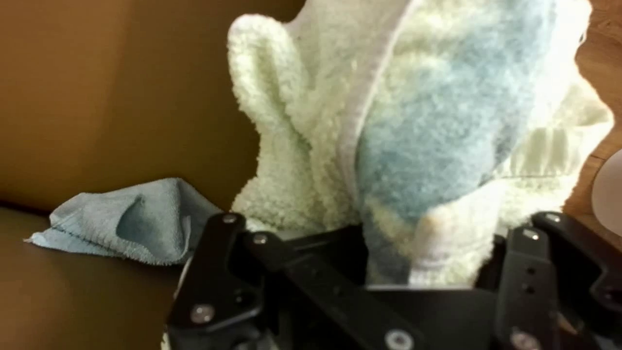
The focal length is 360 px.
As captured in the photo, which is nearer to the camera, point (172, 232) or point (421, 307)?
point (421, 307)

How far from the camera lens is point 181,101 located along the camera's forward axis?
0.373m

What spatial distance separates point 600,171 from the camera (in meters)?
0.873

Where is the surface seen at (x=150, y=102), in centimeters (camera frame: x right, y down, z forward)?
(-17.0, -7.7, 37.3)

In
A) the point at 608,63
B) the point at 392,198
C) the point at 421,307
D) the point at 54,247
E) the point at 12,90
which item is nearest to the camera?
the point at 421,307

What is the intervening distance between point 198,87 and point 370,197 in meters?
0.306

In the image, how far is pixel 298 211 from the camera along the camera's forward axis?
142mm

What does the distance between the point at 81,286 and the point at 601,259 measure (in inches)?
13.43

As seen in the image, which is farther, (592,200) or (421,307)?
(592,200)

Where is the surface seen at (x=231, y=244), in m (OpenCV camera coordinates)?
(-0.025, 0.021, 0.111)

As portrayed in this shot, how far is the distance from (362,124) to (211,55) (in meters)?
0.298

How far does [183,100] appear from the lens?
1.223 feet

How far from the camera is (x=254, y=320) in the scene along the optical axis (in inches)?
3.36

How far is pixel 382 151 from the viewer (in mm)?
111

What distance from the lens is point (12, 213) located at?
0.400 metres

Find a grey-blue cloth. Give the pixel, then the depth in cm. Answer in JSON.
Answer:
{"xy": [156, 220], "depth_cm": 35.2}

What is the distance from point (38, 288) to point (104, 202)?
0.103m

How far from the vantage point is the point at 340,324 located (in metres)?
0.074
